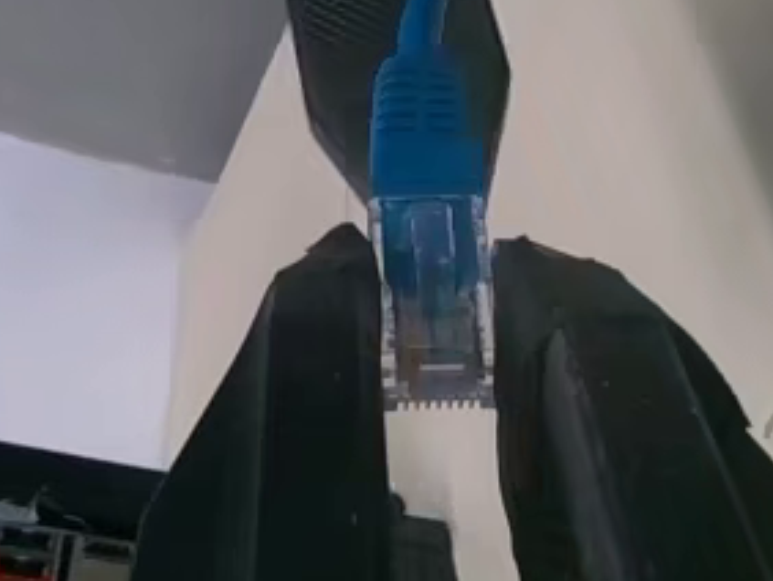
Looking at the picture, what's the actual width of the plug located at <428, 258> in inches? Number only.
0.4
